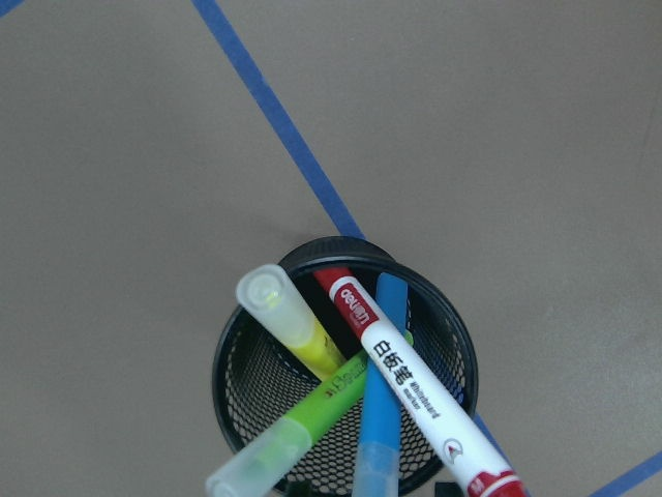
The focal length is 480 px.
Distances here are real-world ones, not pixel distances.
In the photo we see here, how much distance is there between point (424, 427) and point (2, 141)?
243mm

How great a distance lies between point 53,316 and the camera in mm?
252

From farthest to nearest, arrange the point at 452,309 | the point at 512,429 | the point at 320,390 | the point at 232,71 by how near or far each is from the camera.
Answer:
the point at 512,429 → the point at 232,71 → the point at 320,390 → the point at 452,309

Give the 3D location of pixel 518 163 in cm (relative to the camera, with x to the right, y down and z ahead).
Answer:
(9.7, -4.3, 24.7)

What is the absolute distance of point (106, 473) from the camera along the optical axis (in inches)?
10.31

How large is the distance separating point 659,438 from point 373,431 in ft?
0.661

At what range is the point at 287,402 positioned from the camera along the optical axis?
21.7cm

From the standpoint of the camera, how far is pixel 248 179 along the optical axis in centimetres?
24.6

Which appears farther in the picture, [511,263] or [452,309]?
[511,263]

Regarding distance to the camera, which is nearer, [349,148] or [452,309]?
[452,309]

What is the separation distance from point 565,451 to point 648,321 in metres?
0.085

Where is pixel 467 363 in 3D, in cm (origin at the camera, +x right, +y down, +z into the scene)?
(4.6, 3.9, 16.1)

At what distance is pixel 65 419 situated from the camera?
0.846ft

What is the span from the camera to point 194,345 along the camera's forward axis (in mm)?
255

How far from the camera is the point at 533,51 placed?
24.1 cm

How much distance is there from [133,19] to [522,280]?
23.9 cm

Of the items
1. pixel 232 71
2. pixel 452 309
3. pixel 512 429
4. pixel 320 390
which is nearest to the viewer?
pixel 452 309

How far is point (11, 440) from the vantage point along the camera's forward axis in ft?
0.849

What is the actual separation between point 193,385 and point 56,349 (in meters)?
0.075

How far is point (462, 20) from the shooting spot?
23.9 centimetres

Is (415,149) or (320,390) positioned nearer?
(320,390)

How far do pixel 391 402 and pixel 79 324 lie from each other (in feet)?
0.573

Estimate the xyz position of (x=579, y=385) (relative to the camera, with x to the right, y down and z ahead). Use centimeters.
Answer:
(13.6, 7.6, 26.1)
